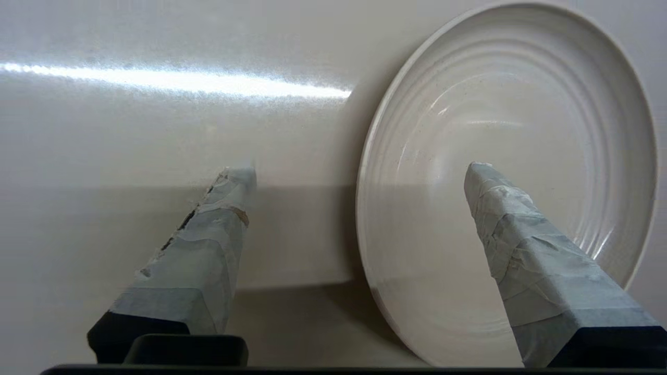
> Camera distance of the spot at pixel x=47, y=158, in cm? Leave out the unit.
13
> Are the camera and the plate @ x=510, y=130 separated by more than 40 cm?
no
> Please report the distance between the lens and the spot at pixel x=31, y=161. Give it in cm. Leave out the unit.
13
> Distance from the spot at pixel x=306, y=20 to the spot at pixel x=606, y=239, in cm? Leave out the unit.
23
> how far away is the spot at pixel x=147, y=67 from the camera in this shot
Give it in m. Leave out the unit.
0.14
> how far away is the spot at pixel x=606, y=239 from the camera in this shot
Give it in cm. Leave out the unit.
22
